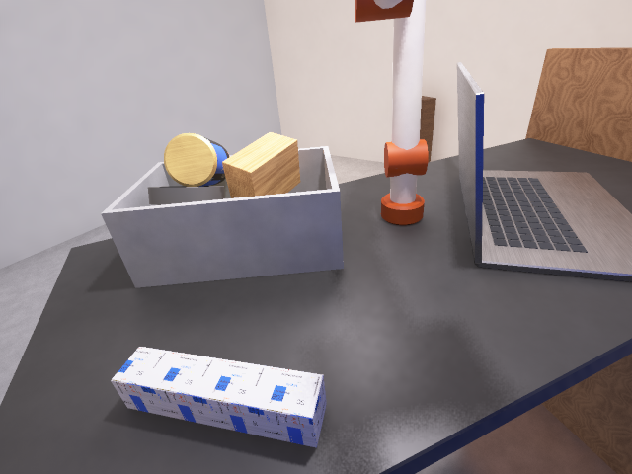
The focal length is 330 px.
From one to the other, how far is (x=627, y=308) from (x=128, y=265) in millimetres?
610

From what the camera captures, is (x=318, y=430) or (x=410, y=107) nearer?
(x=318, y=430)

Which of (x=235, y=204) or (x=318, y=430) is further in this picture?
(x=235, y=204)

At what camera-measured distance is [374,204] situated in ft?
2.103

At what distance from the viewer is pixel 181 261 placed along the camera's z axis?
1.499 ft

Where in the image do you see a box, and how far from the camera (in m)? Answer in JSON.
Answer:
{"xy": [225, 394], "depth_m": 0.272}

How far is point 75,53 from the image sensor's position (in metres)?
2.191

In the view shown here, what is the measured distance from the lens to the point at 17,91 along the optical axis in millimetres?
2013

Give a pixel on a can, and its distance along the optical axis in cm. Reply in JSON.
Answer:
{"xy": [195, 160], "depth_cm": 46.5}

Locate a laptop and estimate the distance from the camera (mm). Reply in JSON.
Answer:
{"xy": [536, 210], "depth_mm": 544}

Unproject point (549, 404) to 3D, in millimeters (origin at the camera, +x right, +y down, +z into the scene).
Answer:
(765, 548, 1089)

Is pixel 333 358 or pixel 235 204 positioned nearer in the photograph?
pixel 333 358

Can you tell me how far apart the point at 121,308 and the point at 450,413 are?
408mm

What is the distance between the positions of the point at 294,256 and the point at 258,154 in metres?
0.154

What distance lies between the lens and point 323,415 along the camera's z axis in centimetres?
29.0

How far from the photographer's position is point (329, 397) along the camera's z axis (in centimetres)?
30.8

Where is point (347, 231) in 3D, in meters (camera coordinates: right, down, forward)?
(0.053, -0.009, 0.564)

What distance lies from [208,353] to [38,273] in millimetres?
2361

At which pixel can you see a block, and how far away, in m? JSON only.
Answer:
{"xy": [264, 167], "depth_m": 0.461}

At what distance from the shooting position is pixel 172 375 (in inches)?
11.50

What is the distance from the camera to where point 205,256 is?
0.455m
